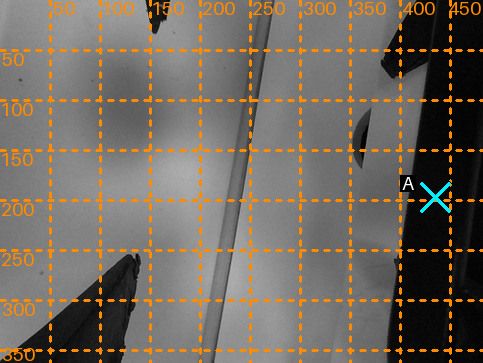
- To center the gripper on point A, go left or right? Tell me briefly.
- Right, as far as I can tell.
